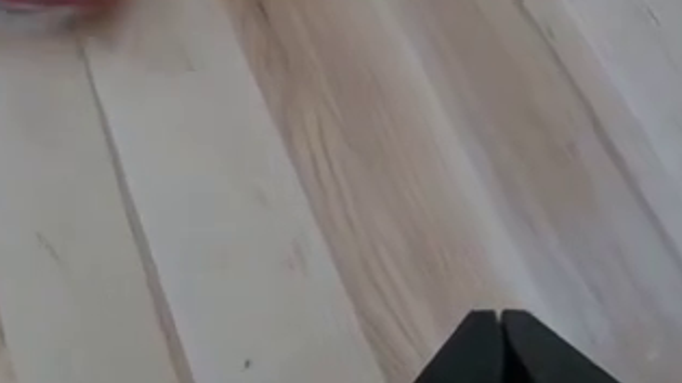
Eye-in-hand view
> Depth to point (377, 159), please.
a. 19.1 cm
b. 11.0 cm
a
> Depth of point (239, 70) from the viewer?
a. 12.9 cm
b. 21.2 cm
b
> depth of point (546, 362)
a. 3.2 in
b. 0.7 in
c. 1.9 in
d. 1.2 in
a
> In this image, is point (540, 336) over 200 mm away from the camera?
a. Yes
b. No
b
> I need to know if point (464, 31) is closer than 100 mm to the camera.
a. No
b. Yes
a
